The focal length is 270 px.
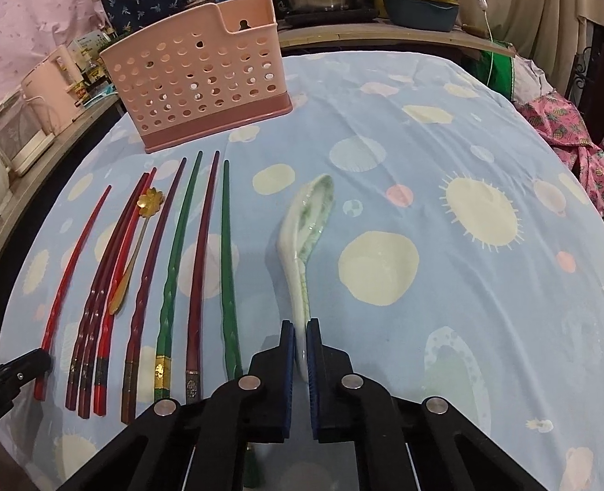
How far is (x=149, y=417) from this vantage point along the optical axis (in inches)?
2.22

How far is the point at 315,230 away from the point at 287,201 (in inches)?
1.42

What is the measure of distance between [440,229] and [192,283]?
0.518 ft

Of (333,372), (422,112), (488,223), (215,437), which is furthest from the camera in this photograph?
(422,112)

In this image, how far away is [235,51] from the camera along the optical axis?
0.211m

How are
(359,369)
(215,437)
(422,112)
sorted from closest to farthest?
(215,437) < (359,369) < (422,112)

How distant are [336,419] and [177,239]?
0.528 feet

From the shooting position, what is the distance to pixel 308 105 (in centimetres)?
27.8

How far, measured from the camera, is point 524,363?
0.099 meters

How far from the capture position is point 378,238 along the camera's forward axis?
6.28 inches

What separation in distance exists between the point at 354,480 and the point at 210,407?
7.9cm

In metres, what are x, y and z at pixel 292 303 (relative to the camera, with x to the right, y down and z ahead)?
(-0.005, 0.029, 0.136)

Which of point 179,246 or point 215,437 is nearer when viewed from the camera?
point 215,437

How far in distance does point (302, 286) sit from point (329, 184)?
0.079m

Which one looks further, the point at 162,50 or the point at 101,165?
the point at 101,165

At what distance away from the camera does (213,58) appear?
211mm

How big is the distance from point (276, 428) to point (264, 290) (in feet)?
0.304

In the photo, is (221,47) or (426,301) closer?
(426,301)

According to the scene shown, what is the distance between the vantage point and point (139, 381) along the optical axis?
0.126 metres

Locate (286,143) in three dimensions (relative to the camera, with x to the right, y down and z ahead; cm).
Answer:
(-1.4, -9.2, 23.4)

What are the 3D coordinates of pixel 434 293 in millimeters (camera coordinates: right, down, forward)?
(71, 25, 133)

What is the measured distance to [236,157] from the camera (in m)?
0.234

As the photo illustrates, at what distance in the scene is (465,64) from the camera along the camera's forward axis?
0.609 meters
